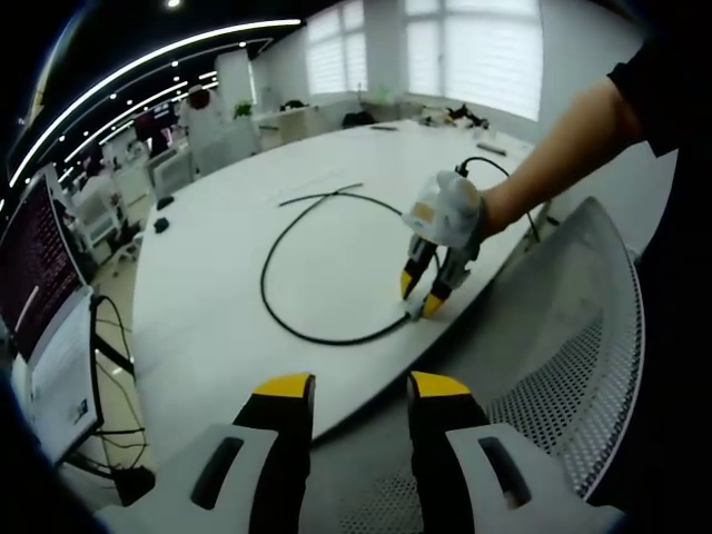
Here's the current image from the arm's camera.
Say the depth of the spot at (315, 296). -> 14.5 in
Say the depth of the spot at (287, 110). -> 99.1 in
is the spot at (241, 421) closer than 5 in to the camera
Return a boolean. -> True
Can you tell how far the spot at (424, 203) is from the camera? -> 8.6 in
